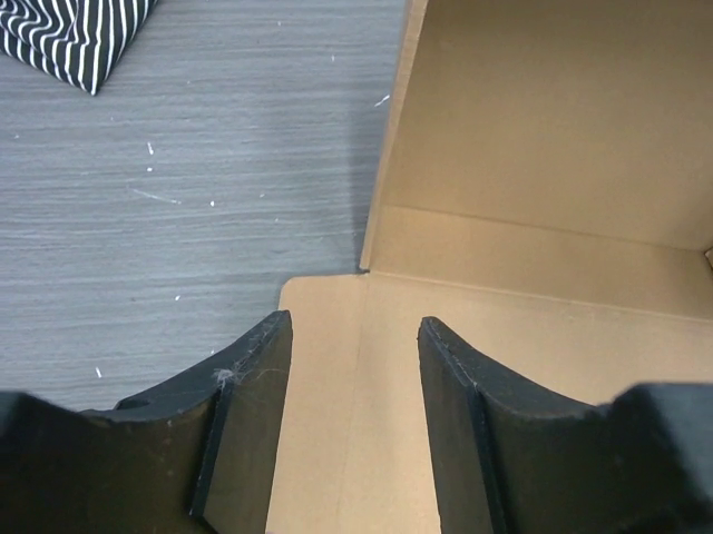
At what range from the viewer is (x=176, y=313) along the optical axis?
299 millimetres

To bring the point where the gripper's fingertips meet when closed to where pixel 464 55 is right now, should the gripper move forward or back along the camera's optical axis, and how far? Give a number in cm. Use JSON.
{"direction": "forward", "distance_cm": 6.8}

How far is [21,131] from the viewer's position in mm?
326

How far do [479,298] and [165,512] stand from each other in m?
0.274

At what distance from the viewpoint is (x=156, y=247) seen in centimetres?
30.9

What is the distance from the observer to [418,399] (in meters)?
0.292

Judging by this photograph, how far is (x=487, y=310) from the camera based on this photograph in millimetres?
308

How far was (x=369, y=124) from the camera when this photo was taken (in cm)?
34.1

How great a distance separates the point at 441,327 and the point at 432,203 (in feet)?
0.663

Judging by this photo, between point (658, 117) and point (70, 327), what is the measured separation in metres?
0.385

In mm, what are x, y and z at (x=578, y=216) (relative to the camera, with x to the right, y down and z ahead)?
(159, -38, 311)

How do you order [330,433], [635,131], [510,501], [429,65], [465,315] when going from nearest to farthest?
[510,501]
[429,65]
[635,131]
[330,433]
[465,315]

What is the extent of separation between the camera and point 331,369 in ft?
0.965

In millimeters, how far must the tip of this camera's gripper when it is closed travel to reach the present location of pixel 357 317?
155

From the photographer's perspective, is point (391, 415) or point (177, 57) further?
point (177, 57)

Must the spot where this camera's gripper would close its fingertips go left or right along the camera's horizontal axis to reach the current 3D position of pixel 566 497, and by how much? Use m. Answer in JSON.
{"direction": "right", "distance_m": 0.027}

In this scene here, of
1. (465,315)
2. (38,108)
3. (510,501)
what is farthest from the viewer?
(38,108)

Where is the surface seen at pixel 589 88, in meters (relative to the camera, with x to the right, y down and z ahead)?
(0.122, -0.095, 0.226)

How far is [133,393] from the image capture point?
11.22 inches

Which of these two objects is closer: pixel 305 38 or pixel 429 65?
pixel 429 65

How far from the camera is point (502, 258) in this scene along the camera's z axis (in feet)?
1.045

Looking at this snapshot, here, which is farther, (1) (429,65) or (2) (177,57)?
(2) (177,57)

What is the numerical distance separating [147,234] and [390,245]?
17.5 centimetres

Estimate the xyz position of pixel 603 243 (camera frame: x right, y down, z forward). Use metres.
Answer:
(0.185, -0.020, 0.325)

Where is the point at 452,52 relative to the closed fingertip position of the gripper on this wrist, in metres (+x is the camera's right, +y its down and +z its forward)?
(0.050, -0.125, 0.067)

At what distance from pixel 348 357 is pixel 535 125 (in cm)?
18.6

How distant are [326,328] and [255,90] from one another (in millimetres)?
197
